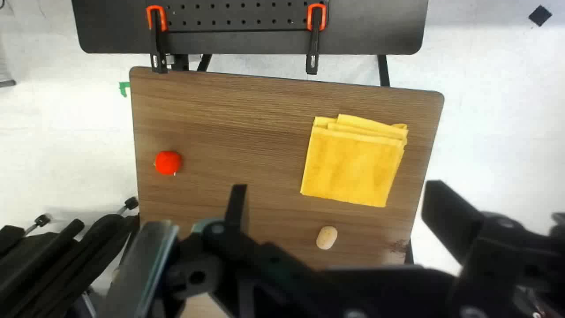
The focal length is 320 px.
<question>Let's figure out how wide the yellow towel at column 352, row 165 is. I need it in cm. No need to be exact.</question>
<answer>Around 19 cm, I'd say.</answer>
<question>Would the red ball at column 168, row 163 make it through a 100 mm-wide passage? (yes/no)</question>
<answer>Yes.</answer>
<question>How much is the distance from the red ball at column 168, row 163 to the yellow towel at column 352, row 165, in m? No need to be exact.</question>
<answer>roughly 0.39 m</answer>
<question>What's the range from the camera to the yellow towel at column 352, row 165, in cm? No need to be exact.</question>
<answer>It's roughly 68 cm from the lens.</answer>
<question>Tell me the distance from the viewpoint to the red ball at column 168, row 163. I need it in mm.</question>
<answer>I'd say 686 mm.</answer>
